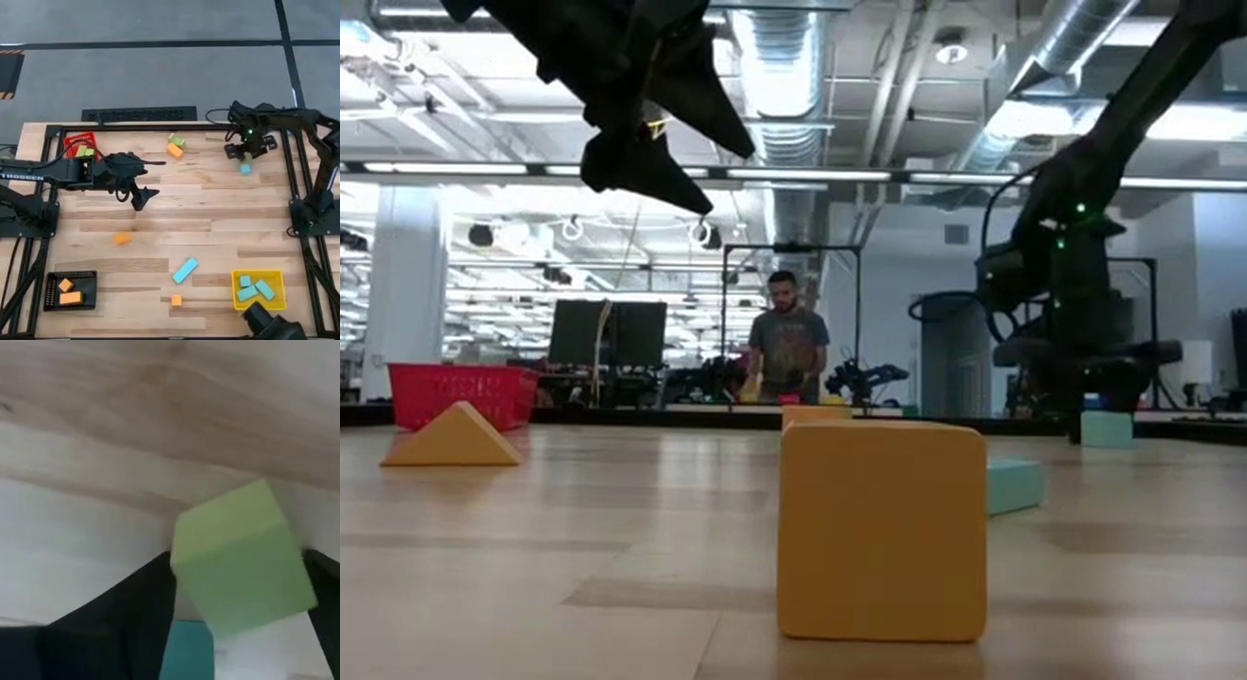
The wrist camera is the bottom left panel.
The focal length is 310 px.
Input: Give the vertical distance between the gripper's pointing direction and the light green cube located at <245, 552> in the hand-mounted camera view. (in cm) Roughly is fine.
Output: Just 2 cm up.
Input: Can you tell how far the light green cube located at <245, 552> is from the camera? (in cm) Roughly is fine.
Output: Roughly 8 cm.
